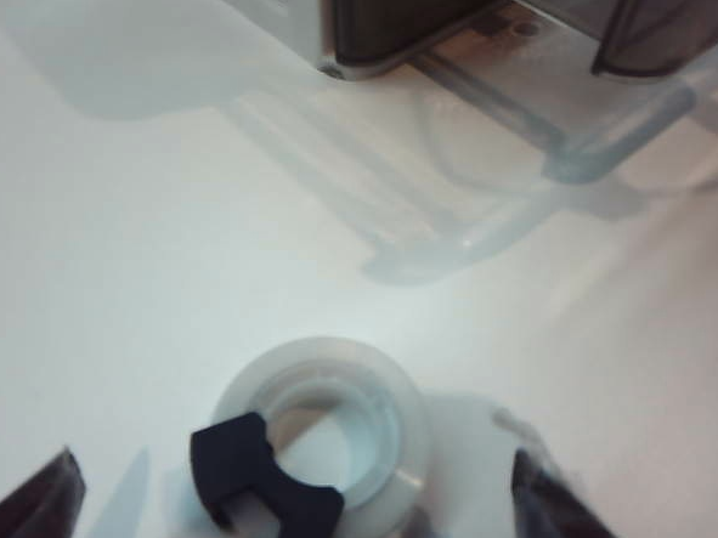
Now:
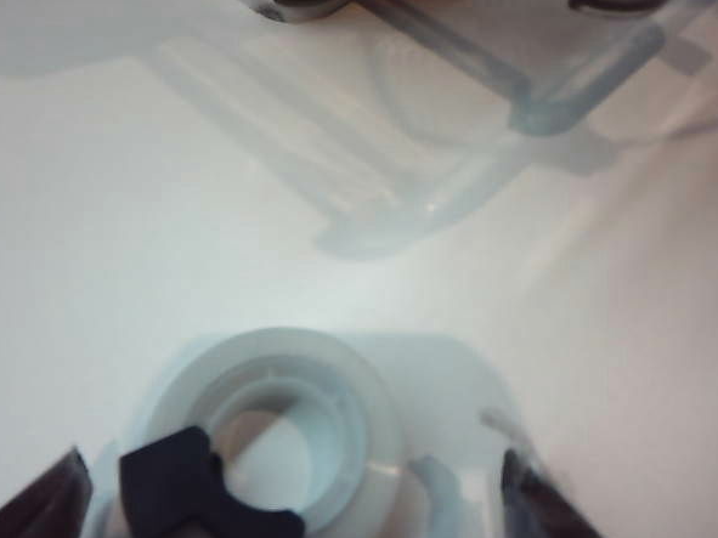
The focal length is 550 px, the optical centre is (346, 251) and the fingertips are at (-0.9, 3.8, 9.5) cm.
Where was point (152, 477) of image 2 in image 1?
[217, 452]
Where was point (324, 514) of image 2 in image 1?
[360, 495]
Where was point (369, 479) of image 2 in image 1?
[401, 470]
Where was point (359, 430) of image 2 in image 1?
[393, 428]
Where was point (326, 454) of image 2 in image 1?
[364, 448]
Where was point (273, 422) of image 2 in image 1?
[319, 420]
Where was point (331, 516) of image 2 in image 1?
[366, 497]
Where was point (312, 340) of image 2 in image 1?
[357, 349]
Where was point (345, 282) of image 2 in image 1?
[387, 303]
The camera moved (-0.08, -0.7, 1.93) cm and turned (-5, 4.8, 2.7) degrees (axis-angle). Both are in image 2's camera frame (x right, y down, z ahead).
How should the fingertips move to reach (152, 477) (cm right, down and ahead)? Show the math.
Same point in image 1: (217, 452)
Lens distortion: small
Corrected for the turn = (217, 452) rotated by (5, -4.8, -2.7) degrees = (180, 410)
Shift in y = 410 − 477 = -67 px
Pixels from centre = 410 − 251 = 159 px
Depth = (focal length × move down − pixels from centre × move ahead) / shift = (550 × (-0.7) − 159 × 1.93) / (-67) = (-385 − 306.87) / (-67) = -691.87 / (-67) = 10.3 cm
Right of the camera = (x − centre x) × depth / focal length = (152 − 346) × 10.3 / 550 = -3.6 cm
Down from the camera = (y − centre y) × depth / focal length = (477 − 251) × 10.3 / 550 = 4.2 cm
From the fingertips = (right, down, depth) − fingertips = (-3.6, 4.2, 10.3) − (-0.9, 3.8, 9.5) = (-2.7, 0.4, 0.8) cm
If I closed now, would that point be between the fingertips? maybe
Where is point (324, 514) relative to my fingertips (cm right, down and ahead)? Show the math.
Same point in image 1: (360, 495)
Lens distortion: small
Corrected for the turn = (360, 495) rotated by (5, -4.8, -2.7) degrees = (324, 440)
Shift in y = 440 − 514 = -74 px
Pixels from centre = 440 − 251 = 189 px
Depth = (focal length × move down − pixels from centre × move ahead) / shift = (550 × (-0.7) − 189 × 1.93) / (-74) = (-385 − 364.77) / (-74) = -749.77 / (-74) = 10.1 cm
Right of the camera = (x − centre x) × depth / focal length = (324 − 346) × 10.1 / 550 = -0.4 cm
Down from the camera = (y − centre y) × depth / focal length = (514 − 251) × 10.1 / 550 = 4.8 cm
From the fingertips = (right, down, depth) − fingertips = (-0.4, 4.8, 10.1) − (-0.9, 3.8, 9.5) = (0.5, 1.0, 0.6) cm
If I closed now, would that point be between the fingertips? maybe
